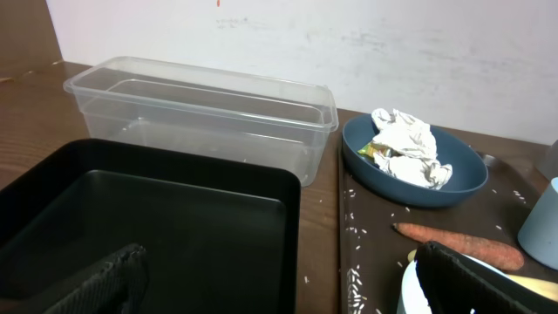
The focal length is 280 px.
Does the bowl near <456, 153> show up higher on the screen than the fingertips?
Yes.
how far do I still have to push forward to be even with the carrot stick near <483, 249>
15.1 centimeters.
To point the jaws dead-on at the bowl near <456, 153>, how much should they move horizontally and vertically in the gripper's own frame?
Right by 26.7 centimeters; down by 11.2 centimeters.
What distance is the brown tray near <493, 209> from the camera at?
38.8 centimeters.
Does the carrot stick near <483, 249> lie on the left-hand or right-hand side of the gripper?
Right.
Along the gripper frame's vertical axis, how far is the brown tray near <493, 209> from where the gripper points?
Down by 16.3 centimeters.
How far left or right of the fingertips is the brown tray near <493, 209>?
Right by 29.3 centimeters.
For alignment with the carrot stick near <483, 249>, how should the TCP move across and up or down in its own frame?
Right by 21.1 centimeters; down by 14.2 centimeters.
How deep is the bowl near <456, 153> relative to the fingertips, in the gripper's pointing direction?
31.8 centimeters.
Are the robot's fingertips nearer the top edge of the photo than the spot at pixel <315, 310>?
Yes.
